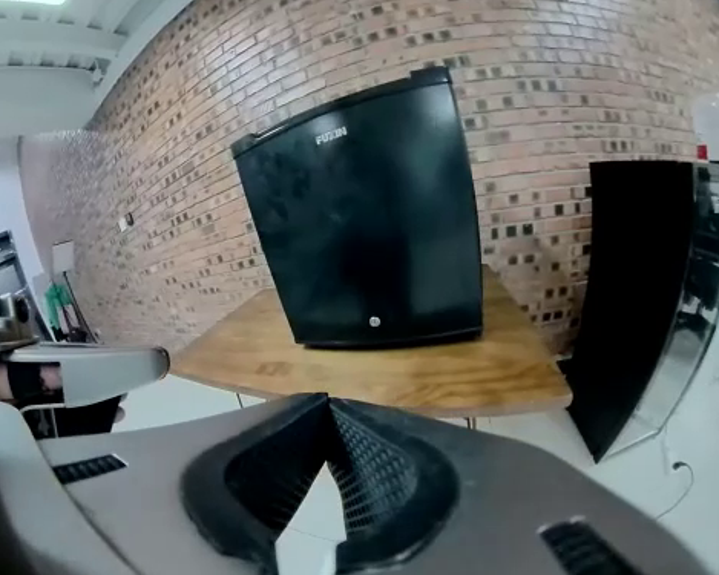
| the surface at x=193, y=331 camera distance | 152.9 cm. |
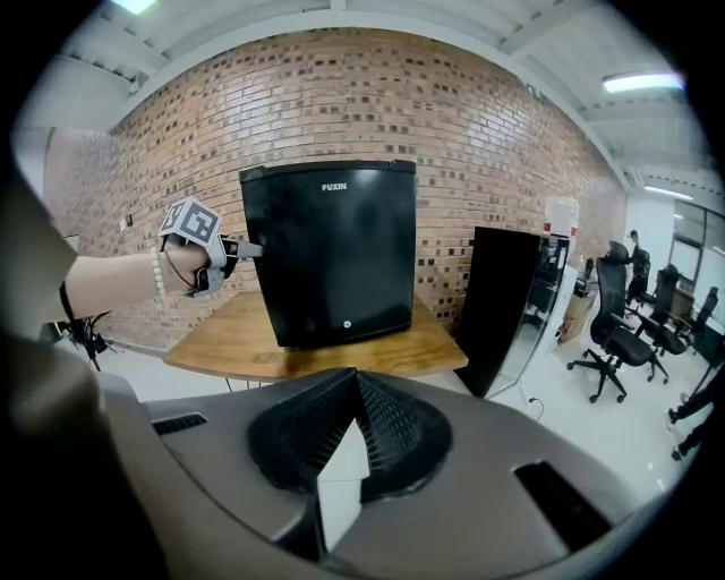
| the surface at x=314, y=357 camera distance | 45.3 cm. |
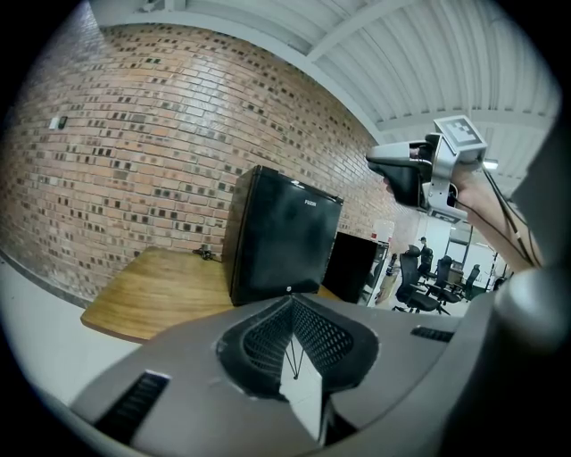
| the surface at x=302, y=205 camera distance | 46.8 cm. |
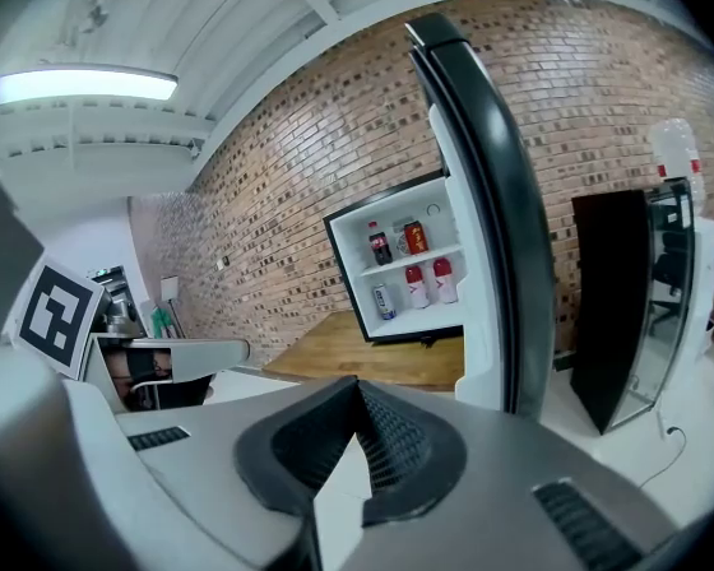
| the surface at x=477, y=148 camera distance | 8.0 cm. |
